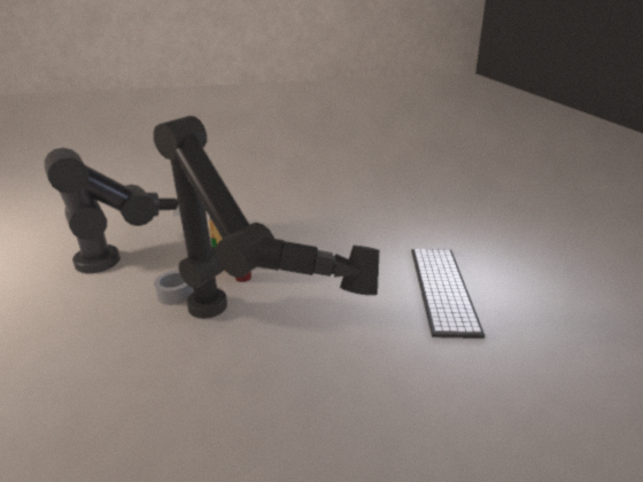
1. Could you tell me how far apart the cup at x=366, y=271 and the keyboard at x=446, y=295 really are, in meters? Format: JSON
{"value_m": 0.5}
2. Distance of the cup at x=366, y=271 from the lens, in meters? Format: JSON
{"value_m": 0.9}
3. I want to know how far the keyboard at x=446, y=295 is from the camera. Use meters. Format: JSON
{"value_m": 1.3}
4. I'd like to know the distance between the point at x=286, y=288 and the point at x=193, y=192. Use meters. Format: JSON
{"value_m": 0.4}
